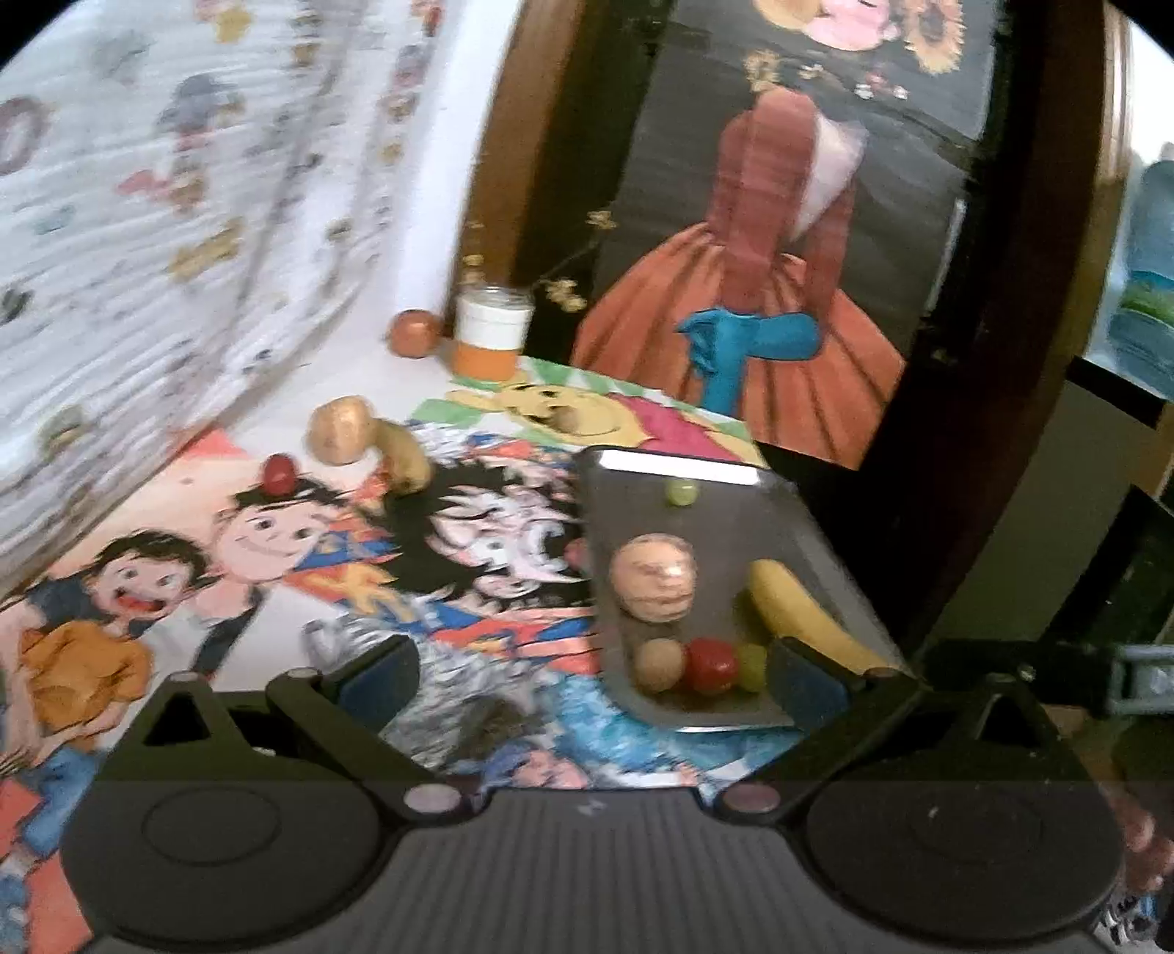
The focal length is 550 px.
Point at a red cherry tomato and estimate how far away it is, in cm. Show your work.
Location: (711, 667)
Opposite edges: (709, 695), (714, 638)
Apparent span = sqrt((714 - 709)^2 + (695 - 638)^2) = 57 px
True span: about 3.0 cm
Distance = focal length * true span / apparent span = 550 * 3.0 / 57 = 28.9 cm
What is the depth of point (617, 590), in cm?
31.6
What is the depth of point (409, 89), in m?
0.398
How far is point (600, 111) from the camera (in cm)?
71.1
